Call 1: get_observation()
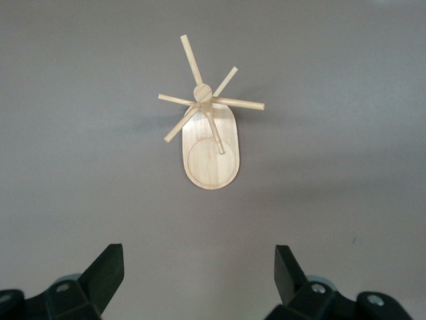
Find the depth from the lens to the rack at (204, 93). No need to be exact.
Around 343mm.
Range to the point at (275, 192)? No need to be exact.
Around 653mm.
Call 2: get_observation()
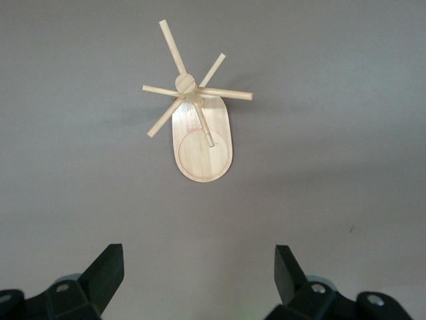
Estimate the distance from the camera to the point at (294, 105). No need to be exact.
Around 607mm.
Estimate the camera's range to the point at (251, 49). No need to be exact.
Around 587mm.
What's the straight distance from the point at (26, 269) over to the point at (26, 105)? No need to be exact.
Around 417mm.
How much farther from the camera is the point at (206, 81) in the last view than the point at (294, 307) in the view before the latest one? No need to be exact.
364mm.
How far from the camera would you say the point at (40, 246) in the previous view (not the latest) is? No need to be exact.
Around 664mm.
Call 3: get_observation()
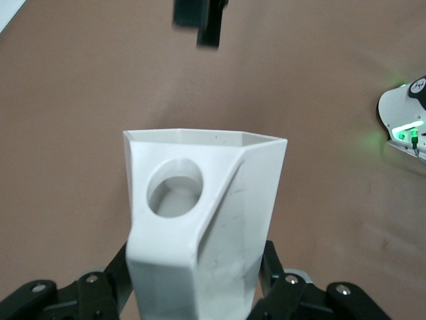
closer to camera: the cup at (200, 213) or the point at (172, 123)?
The cup at (200, 213).
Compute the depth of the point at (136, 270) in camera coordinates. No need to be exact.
Around 92mm.
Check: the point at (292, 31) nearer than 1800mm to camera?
Yes.
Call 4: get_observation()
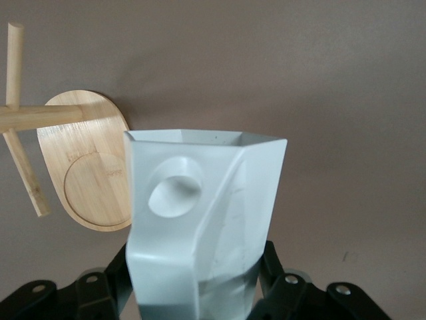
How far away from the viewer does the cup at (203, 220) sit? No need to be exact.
Around 94mm.
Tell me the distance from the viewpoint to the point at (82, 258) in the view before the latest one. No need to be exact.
Around 508mm.
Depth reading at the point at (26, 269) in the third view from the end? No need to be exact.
Around 662mm.
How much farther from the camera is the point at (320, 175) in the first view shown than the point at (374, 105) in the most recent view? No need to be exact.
254mm.
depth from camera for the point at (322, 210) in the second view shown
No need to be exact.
Around 646mm.
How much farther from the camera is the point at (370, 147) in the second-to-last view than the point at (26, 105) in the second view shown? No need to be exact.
106mm.
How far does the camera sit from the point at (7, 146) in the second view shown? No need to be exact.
Around 613mm.
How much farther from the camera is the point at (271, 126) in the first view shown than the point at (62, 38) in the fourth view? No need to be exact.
284mm.
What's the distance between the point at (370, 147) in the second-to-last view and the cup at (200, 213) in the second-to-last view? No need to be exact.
Around 753mm.
